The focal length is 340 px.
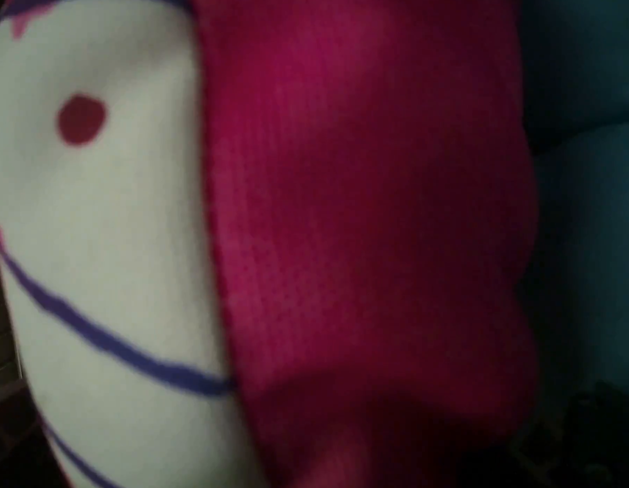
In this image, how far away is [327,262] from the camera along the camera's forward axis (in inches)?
1.46

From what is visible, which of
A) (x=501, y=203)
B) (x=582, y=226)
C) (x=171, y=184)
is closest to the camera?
(x=171, y=184)

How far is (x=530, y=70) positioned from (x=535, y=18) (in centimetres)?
1.8

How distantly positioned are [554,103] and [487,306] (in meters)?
0.10

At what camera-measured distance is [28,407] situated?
5.9 cm

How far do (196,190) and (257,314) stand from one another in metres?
0.01

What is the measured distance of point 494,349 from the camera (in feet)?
0.17

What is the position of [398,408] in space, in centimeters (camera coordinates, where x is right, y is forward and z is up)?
(1.1, 4.4, -2.1)

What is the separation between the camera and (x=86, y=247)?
0.03 meters

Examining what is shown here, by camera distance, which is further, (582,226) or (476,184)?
(582,226)

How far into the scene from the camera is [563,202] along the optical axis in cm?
10.4

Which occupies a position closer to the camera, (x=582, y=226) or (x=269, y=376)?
(x=269, y=376)

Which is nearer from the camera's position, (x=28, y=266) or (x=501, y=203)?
(x=28, y=266)

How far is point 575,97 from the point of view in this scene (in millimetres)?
103

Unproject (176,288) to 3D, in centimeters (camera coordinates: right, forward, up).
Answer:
(-1.4, 3.2, -0.4)

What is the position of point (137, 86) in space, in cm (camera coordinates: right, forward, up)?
(-1.7, 3.1, 1.6)

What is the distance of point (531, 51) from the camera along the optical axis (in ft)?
0.36

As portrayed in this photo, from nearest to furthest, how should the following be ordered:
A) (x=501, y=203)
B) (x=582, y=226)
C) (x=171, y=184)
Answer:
(x=171, y=184)
(x=501, y=203)
(x=582, y=226)

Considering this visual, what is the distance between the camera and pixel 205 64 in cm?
3.3

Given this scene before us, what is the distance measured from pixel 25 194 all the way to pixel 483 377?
0.221ft

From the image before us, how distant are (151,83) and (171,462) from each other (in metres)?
0.04

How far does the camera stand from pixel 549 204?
0.359 feet
